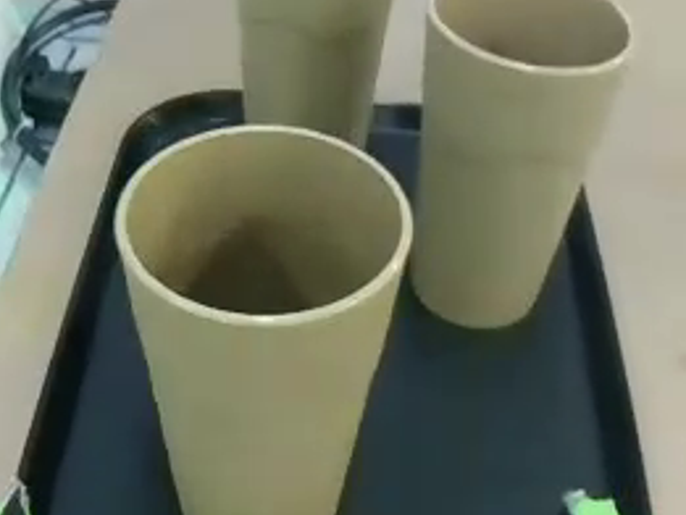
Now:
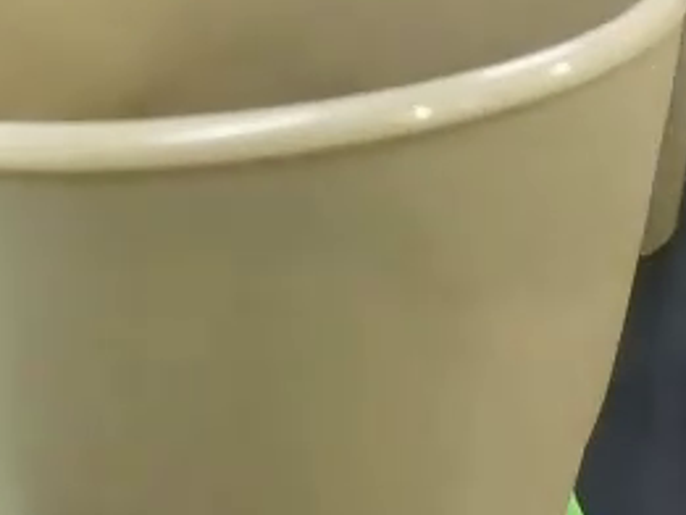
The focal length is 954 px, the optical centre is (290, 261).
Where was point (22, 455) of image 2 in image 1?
[234, 346]
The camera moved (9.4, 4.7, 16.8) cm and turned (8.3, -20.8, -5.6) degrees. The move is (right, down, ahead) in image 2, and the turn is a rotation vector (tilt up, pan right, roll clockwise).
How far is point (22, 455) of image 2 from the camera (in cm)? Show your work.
Same point in image 1: (234, 346)
Lens distortion: too large to triangulate
Estimated depth ≈ 7.3 cm
